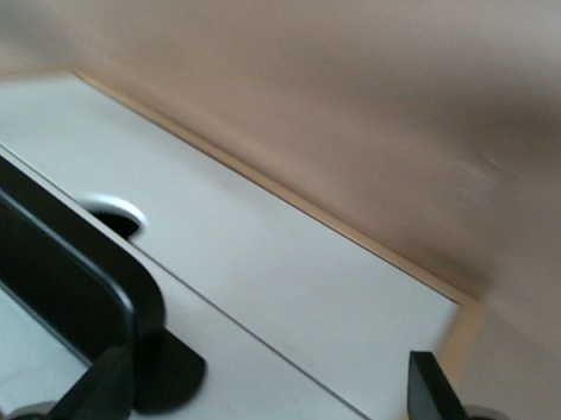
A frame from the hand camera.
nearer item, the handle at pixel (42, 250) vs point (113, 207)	The handle at pixel (42, 250).
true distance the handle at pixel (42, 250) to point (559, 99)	23 cm.
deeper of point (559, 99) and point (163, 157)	Point (163, 157).
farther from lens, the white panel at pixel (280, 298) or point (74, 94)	Point (74, 94).
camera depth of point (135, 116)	33 cm.
